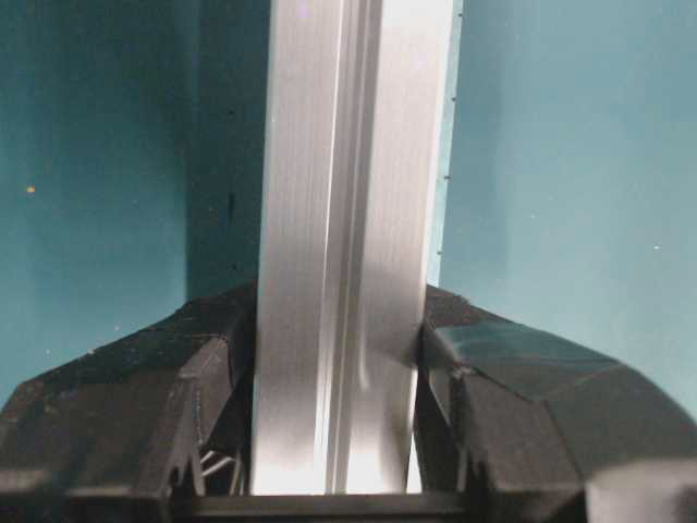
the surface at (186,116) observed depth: 6.7 inches
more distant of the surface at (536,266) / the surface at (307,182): The surface at (536,266)
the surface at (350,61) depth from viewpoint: 4.5 inches
